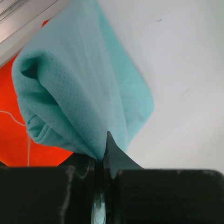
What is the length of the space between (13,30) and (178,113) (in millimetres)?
308

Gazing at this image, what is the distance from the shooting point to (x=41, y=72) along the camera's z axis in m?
0.080

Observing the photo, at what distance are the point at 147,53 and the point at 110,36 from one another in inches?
2.73

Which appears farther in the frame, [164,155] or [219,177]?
[164,155]

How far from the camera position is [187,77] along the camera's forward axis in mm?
337

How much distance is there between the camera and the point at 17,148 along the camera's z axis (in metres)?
0.250

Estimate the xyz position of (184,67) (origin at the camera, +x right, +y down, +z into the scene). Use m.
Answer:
(0.128, -0.081, 0.328)

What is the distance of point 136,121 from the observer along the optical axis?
31.7 centimetres

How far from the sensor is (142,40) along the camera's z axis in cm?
28.8

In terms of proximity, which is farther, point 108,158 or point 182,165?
point 182,165

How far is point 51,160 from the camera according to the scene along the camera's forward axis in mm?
272

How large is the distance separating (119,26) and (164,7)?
0.262ft

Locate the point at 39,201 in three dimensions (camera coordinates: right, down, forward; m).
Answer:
(-0.012, 0.015, 0.029)

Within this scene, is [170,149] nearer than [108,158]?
No

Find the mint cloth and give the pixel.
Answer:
(86,93)

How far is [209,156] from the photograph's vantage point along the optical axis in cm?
42.7

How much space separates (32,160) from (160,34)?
279 millimetres

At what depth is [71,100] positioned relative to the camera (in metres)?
0.084
